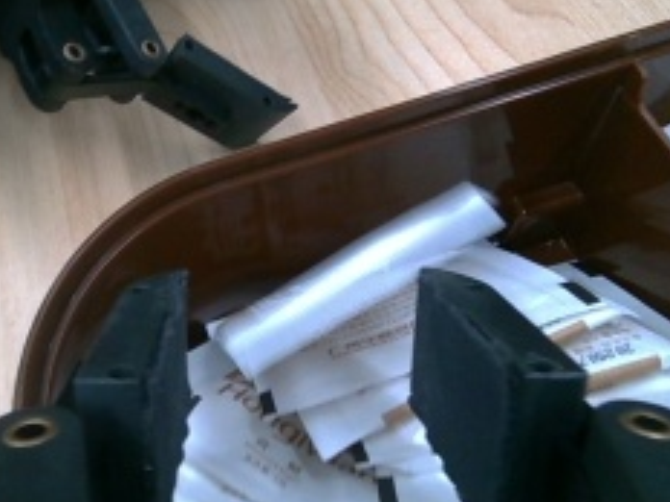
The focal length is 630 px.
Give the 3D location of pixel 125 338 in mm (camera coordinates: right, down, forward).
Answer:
(-26, 11, 74)

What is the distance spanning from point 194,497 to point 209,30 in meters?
0.18

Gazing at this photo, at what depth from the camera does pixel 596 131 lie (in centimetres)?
14.4

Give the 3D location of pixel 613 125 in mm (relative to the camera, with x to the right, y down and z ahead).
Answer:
(57, -26, 139)

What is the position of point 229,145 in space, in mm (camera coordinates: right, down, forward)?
(-32, -32, 187)

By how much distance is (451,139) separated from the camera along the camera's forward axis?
0.13 m

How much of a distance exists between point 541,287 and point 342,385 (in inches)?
1.83

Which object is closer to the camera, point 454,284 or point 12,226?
point 454,284

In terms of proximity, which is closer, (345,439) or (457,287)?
(457,287)

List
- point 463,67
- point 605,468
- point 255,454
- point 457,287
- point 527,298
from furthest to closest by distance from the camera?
point 463,67 > point 527,298 > point 255,454 > point 457,287 > point 605,468

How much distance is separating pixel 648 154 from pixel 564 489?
0.08 metres

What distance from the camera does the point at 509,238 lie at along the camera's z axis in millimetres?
164

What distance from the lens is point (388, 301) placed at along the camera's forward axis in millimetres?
138

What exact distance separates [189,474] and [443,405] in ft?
0.16

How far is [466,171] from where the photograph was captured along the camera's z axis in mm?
141

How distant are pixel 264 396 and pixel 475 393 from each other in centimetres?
5.8

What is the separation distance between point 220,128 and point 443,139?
7.6 cm

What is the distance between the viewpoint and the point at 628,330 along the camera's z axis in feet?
0.42

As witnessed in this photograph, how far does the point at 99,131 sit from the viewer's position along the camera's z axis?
204mm

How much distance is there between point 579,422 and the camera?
70mm

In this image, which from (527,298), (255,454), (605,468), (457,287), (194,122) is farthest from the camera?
(194,122)

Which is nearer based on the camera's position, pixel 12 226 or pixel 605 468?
pixel 605 468

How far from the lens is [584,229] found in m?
0.16
